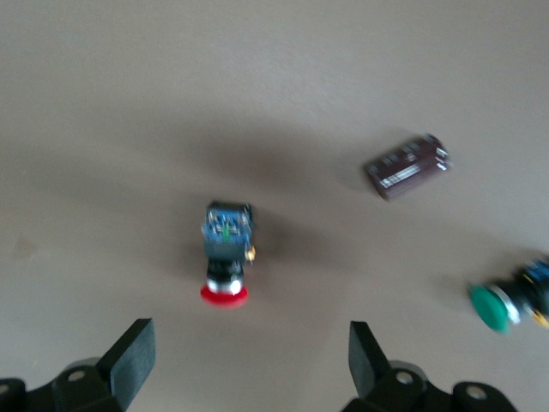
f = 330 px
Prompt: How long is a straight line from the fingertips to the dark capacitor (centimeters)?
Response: 15.7

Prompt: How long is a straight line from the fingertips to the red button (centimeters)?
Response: 9.6

